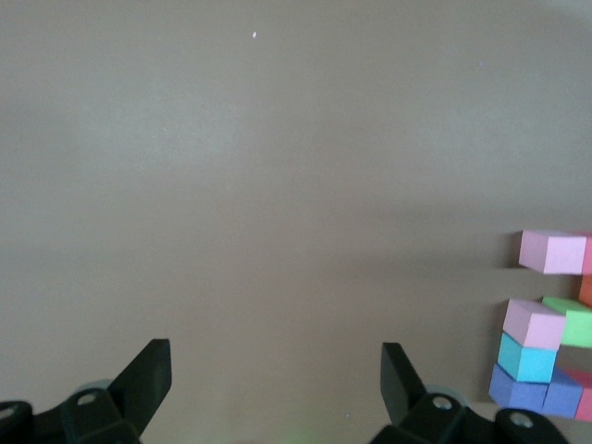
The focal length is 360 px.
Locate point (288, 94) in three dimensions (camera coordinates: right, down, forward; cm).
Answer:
(-1.7, -21.0, 57.4)

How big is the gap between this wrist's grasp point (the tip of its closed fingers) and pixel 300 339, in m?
0.502

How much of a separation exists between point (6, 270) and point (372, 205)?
64.2 cm

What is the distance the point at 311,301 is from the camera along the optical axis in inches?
24.92

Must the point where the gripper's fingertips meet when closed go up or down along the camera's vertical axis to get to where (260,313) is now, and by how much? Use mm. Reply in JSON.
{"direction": "down", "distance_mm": 92}

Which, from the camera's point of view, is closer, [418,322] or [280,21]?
[280,21]

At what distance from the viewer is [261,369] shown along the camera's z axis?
65.5 centimetres

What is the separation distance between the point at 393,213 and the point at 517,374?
0.344 m

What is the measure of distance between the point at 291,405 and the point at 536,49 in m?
0.739

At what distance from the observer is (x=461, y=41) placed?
0.563 metres

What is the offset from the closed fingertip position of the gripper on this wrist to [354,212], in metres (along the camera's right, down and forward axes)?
(0.105, -0.085, 0.443)

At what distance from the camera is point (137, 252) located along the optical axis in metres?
0.615

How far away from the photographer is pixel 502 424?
95mm

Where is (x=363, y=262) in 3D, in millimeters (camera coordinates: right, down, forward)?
(113, 63, 622)

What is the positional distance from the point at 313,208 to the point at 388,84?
23.4cm

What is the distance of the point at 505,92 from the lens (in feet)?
1.894

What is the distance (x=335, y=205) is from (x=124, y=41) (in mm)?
424

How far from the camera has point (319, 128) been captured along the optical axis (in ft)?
1.912

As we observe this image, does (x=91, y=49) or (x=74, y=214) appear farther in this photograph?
(x=74, y=214)

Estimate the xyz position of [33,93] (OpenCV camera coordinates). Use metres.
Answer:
(-0.425, -0.212, 0.569)

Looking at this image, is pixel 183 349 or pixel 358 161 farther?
pixel 183 349

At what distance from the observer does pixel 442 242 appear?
2.028 ft

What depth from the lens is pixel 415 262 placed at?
2.045ft

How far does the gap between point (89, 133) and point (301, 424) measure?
0.637m

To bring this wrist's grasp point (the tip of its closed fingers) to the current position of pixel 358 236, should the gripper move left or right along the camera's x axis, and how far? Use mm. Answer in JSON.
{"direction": "right", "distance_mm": 112}
